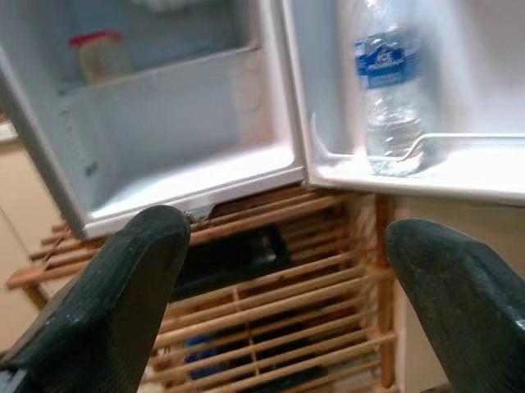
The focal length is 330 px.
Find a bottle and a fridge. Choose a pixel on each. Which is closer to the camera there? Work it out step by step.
Bottle: pixel (387, 47), depth ~ 30.3 cm
Fridge: pixel (234, 102), depth ~ 66.9 cm
Compare the depths: 30.3 < 66.9
Closer to the camera: bottle
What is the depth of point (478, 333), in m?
0.064
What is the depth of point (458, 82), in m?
0.334
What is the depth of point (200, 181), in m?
0.568
